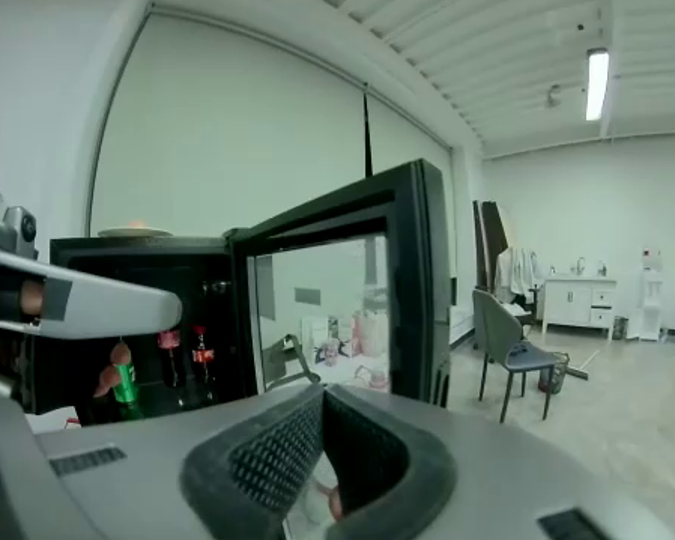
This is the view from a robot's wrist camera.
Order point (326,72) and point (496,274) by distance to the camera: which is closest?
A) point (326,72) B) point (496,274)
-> A
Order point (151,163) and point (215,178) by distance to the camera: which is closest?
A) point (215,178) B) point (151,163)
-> B
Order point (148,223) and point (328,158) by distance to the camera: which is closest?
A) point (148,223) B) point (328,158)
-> A
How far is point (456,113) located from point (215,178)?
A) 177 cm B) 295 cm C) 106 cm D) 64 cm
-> B
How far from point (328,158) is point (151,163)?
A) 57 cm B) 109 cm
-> B
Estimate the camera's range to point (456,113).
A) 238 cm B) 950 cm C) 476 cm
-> A
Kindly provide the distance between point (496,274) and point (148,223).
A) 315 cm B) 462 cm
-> A
